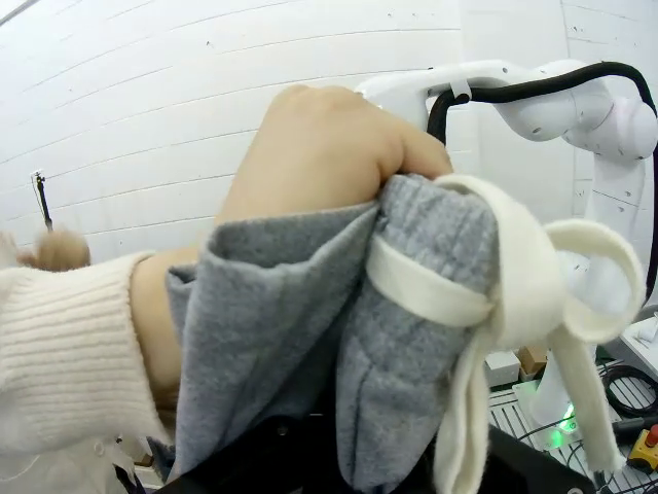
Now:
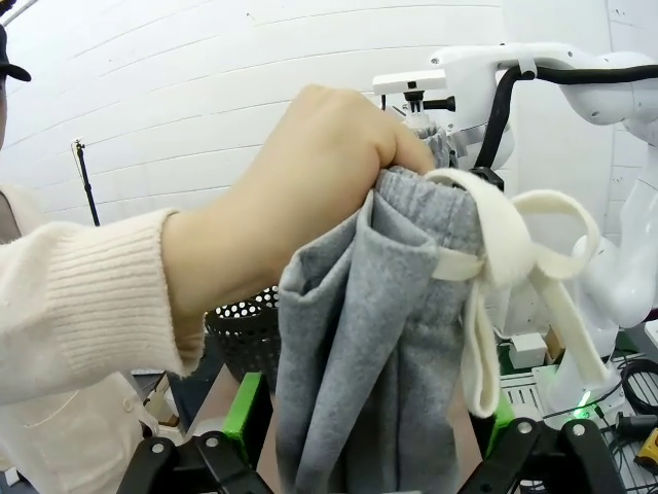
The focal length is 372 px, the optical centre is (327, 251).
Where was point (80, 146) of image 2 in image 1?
[40, 179]
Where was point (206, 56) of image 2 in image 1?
[166, 85]
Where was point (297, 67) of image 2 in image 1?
[257, 96]
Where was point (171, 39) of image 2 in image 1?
[131, 69]
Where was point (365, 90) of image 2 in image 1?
hidden
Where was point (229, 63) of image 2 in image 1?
[189, 93]
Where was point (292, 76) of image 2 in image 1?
[252, 106]
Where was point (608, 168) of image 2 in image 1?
[569, 183]
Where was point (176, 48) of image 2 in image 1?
[136, 78]
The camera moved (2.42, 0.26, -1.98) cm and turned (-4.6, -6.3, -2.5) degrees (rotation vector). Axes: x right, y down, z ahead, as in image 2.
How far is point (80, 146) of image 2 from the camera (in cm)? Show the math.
Match in image 1: (40, 179)
Lens distortion: too large to triangulate
Depth by eye ≈ 143.8 cm
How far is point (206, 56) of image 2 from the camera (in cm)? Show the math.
Match in image 1: (166, 85)
Lens distortion: too large to triangulate
Depth by eye ≈ 157.2 cm
